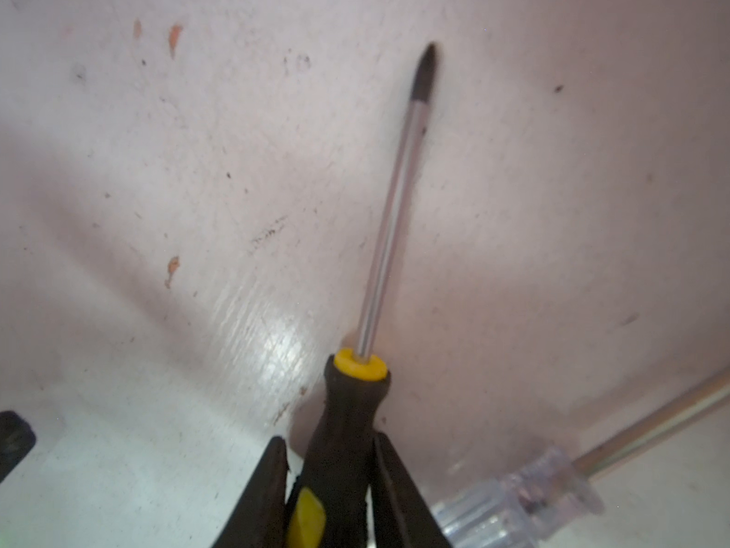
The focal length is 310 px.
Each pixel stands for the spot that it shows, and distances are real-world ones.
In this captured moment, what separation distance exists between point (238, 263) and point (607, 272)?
9.8 cm

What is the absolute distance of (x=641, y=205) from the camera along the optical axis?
3.23 inches

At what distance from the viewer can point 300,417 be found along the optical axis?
0.099 meters

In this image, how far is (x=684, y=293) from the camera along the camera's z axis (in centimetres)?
8.5

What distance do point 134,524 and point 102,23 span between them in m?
0.168

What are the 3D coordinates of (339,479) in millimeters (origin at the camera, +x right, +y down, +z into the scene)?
(-7, 50, 80)

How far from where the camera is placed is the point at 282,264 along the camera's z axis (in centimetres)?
9.1

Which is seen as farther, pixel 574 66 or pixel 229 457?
pixel 229 457

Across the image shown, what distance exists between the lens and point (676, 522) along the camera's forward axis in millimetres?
94

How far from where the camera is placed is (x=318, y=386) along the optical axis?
9.7 centimetres

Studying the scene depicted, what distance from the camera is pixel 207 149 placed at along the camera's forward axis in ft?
0.284

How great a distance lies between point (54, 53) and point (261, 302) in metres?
0.099

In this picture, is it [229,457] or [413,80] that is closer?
[413,80]

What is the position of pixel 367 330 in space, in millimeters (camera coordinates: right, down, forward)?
(0, 15, 90)

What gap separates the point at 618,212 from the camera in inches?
3.25

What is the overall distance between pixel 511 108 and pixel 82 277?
14.0 cm

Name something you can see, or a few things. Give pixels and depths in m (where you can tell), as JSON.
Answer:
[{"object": "clear-handled screwdriver", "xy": [521, 496]}, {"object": "black-and-yellow screwdriver", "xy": [351, 406], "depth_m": 0.083}]
